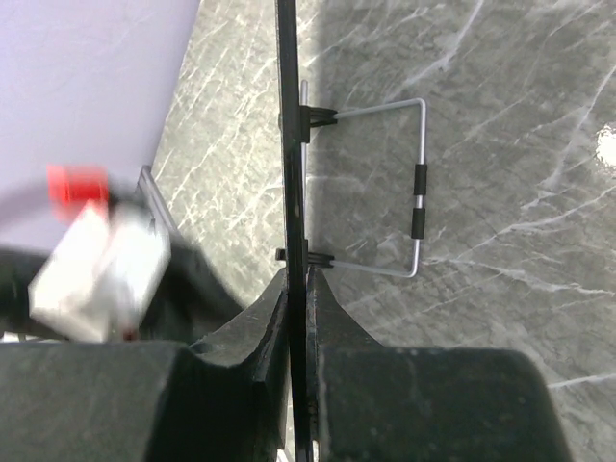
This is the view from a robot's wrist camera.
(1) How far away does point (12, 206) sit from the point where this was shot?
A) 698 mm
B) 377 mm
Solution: A) 698 mm
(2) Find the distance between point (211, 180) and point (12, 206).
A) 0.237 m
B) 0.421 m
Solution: B) 0.421 m
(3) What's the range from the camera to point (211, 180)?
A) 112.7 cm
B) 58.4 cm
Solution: B) 58.4 cm
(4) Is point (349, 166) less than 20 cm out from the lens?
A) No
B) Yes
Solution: A) No
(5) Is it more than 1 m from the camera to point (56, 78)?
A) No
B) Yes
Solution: A) No
